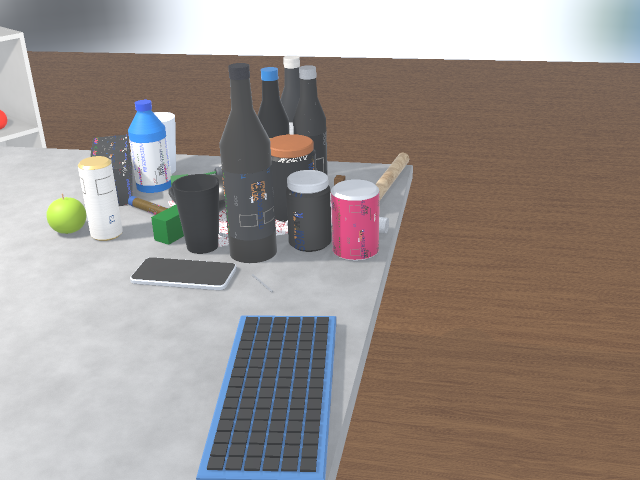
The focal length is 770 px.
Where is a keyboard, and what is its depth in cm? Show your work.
Location: (273, 402)
Edges: (219, 394), (330, 402)
Size in pixels = √((330 − 219)² + (402 − 394)²) = 111 px
Physical size ≈ 13.0 cm
Depth = focal length × physical size / size in pixels = 770 × 13.0 / 111 = 90.2 cm
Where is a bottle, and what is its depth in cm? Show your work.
Location: (247, 176)
Edges: (237, 63), (255, 262)
Size in pixels = √((255 − 237)² + (262 − 63)²) = 200 px
Physical size ≈ 30.6 cm
Depth = focal length × physical size / size in pixels = 770 × 30.6 / 200 = 117.8 cm
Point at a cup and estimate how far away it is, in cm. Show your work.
Location: (198, 211)
Edges: (195, 174), (195, 253)
Size in pixels = 253 − 174 = 79 px
Physical size ≈ 12.7 cm
Depth = focal length × physical size / size in pixels = 770 × 12.7 / 79 = 123.8 cm
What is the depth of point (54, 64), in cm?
586.7
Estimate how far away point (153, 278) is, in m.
1.15
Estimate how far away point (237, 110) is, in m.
1.11
